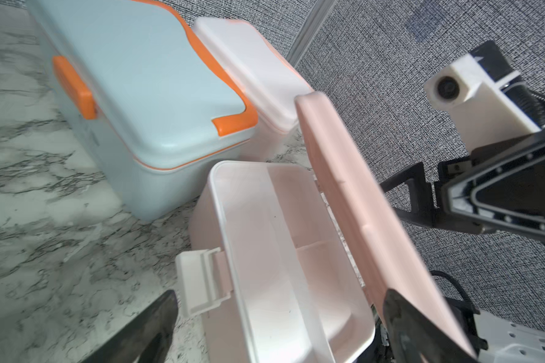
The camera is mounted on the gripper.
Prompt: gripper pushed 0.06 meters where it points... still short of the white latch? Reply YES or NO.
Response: NO

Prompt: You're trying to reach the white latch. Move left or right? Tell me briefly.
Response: From what I can see, left.

